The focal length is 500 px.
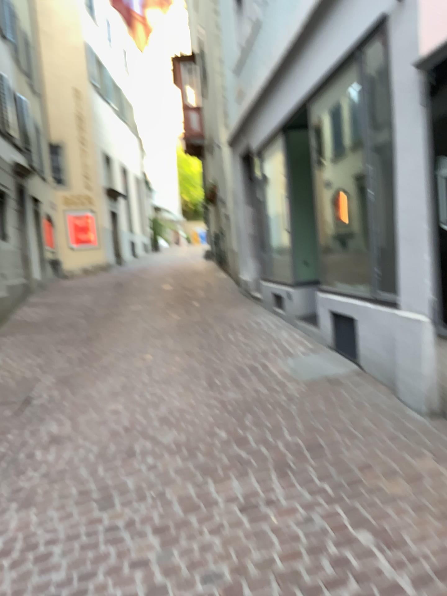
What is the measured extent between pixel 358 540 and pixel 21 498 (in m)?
1.92

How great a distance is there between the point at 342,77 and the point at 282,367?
2.48 meters

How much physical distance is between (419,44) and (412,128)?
44 centimetres

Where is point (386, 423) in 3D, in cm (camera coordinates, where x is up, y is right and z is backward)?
(-79, 98, -300)

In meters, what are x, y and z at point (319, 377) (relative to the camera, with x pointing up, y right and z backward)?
(-0.70, 0.78, -4.08)

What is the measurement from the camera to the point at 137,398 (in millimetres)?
4203

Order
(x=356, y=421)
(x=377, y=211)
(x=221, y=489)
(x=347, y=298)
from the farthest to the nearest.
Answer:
(x=347, y=298)
(x=377, y=211)
(x=356, y=421)
(x=221, y=489)

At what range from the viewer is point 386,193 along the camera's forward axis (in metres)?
3.38

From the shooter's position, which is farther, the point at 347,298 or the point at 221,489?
the point at 347,298

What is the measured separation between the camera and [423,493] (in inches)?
89.4

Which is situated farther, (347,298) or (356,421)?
(347,298)

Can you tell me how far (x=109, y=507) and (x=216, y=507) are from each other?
589 mm

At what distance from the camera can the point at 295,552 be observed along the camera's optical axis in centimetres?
202

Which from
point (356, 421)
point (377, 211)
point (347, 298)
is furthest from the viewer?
point (347, 298)

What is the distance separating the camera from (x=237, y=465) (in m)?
2.81

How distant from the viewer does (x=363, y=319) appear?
3.97m

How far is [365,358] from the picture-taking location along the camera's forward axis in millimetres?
4008

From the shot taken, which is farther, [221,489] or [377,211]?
[377,211]

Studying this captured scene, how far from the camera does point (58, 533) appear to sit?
247 centimetres

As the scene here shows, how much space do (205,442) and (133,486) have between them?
569 mm

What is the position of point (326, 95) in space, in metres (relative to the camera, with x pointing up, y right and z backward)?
(1.73, 0.91, -4.43)

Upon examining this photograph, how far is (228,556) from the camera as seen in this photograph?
2.06 metres

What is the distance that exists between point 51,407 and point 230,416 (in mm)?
1716
